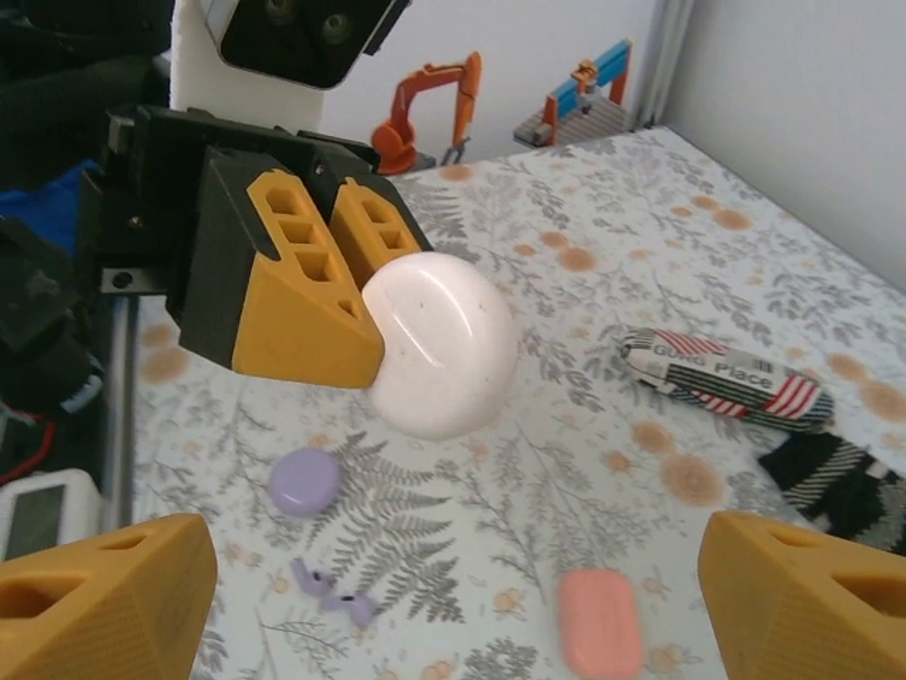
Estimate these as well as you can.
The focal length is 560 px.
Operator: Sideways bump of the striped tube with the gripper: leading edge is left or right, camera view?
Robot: Right.
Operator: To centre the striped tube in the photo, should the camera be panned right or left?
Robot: Right.
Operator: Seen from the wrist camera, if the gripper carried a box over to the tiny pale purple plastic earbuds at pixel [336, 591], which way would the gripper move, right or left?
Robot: Left.
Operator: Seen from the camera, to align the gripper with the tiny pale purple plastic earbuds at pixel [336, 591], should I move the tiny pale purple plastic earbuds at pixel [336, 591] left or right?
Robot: Right.
